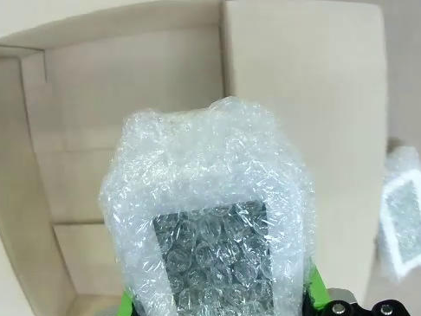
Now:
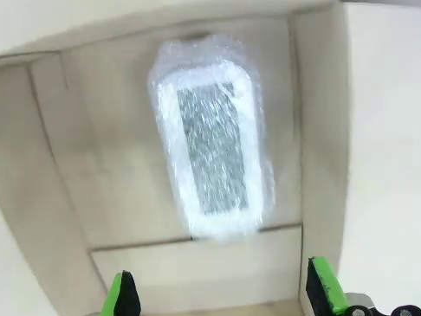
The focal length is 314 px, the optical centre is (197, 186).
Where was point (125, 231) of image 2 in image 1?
[82, 208]
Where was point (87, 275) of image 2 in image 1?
[47, 244]
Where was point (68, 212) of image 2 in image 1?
[37, 185]
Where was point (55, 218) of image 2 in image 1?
[23, 185]
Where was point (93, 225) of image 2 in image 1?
[56, 199]
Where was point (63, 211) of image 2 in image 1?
[32, 182]
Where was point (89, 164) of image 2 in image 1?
[58, 145]
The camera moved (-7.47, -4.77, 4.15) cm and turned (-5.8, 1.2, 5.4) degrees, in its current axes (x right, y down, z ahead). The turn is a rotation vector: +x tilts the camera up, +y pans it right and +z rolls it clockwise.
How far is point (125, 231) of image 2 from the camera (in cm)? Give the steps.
In image 1: (82, 208)
Lens distortion: too large to triangulate
Depth by eye ≈ 34.6 cm
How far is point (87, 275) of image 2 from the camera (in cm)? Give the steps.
In image 1: (47, 244)
Lens distortion: too large to triangulate
Depth by eye ≈ 34.6 cm
